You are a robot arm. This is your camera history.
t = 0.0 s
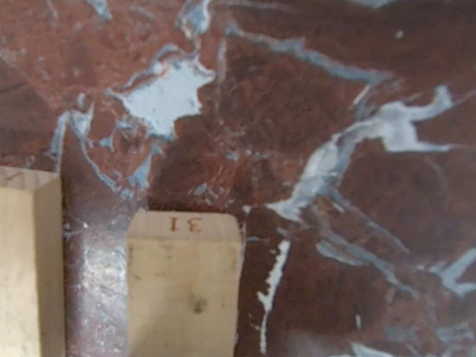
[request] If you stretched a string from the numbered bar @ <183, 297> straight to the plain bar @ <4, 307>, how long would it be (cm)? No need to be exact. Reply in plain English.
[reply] The numbered bar @ <183, 297> and the plain bar @ <4, 307> sit about 5 centimeters from each other.
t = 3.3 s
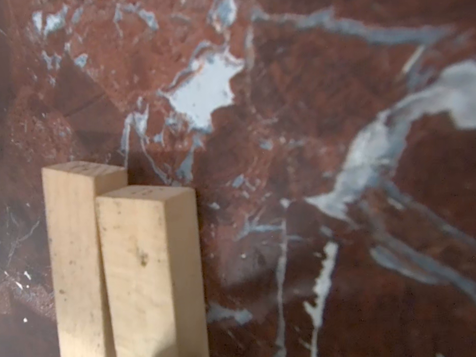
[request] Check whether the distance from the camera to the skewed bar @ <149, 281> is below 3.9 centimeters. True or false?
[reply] false
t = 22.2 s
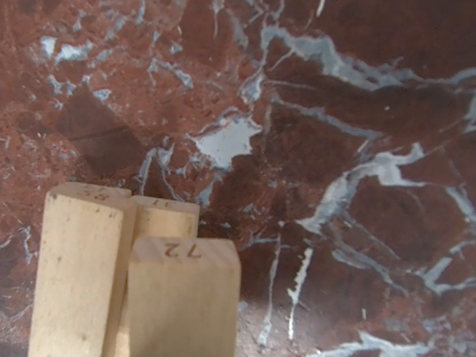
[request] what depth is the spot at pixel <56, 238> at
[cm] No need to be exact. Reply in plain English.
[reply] The depth of the spot at pixel <56, 238> is 9 centimeters.
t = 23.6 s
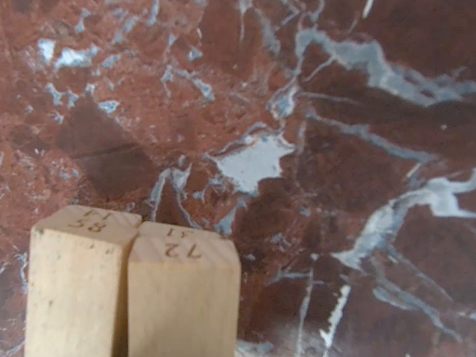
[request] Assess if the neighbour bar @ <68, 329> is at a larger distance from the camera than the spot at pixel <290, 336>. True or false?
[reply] false
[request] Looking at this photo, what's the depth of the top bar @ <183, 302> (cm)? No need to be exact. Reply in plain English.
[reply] Seen from the camera, the top bar @ <183, 302> lies at a depth of 8 centimeters.
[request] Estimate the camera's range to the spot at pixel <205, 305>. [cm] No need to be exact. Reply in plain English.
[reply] The estimated depth of the spot at pixel <205, 305> from the camera is 8 centimeters.
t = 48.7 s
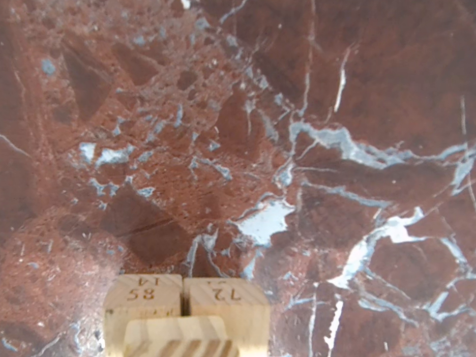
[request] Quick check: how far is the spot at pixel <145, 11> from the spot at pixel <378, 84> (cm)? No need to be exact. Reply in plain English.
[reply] The 3D distance between the spot at pixel <145, 11> and the spot at pixel <378, 84> comes to 9 centimeters.
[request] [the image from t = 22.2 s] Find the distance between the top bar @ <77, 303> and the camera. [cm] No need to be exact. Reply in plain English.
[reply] The image puts the top bar @ <77, 303> at a depth of 10 centimeters.
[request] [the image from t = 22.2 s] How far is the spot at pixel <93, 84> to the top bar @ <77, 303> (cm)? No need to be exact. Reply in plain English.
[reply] From the spot at pixel <93, 84> to the top bar @ <77, 303> it is 7 centimeters.
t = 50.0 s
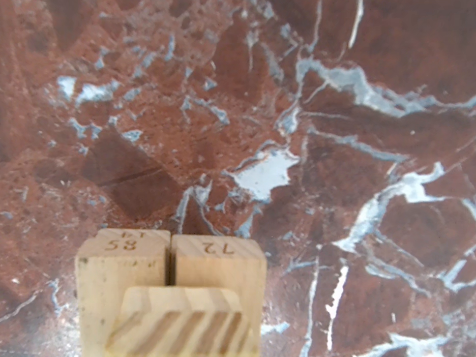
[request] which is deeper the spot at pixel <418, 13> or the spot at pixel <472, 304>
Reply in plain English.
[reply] Checking the spot at pixel <418, 13> against the spot at pixel <472, 304>, the farther from the camera turns out to be the spot at pixel <472, 304>.
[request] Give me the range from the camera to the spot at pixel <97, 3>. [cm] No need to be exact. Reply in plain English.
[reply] Measured from the camera, the spot at pixel <97, 3> is 10 centimeters away.
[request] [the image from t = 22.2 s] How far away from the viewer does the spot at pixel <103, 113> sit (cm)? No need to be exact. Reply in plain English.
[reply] The spot at pixel <103, 113> lies at roughly 12 centimeters from the camera.
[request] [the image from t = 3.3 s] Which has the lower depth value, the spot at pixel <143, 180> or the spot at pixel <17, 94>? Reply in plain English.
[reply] Looking at the spot at pixel <143, 180> and the spot at pixel <17, 94>, what sits nearer the lens is the spot at pixel <143, 180>.
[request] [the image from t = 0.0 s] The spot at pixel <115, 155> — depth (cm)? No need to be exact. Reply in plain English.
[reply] The range from the camera to the spot at pixel <115, 155> is 8 centimeters.
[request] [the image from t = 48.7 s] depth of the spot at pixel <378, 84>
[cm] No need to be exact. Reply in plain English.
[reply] The spot at pixel <378, 84> has a depth from the camera of 14 centimeters.
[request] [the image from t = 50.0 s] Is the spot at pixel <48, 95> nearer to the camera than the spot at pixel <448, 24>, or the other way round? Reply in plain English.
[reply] Comparing how far the spot at pixel <448, 24> and the spot at pixel <48, 95> are from the camera, the nearer is the spot at pixel <48, 95>.
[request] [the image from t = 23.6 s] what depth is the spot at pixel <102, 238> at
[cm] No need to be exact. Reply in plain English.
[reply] The camera is separated from the spot at pixel <102, 238> by 8 centimeters.
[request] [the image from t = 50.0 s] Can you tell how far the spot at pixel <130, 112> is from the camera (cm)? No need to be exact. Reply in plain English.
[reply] The z-distance from the camera to the spot at pixel <130, 112> is 11 centimeters.
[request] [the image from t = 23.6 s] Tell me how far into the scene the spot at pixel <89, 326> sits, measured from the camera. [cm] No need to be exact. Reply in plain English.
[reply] Measured from the camera, the spot at pixel <89, 326> is 8 centimeters away.
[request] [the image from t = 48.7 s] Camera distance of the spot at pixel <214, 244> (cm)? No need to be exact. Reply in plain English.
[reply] Measured from the camera, the spot at pixel <214, 244> is 13 centimeters away.
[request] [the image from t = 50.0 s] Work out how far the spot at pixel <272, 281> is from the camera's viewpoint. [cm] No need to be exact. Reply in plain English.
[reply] The camera depth at the spot at pixel <272, 281> is 13 centimeters.
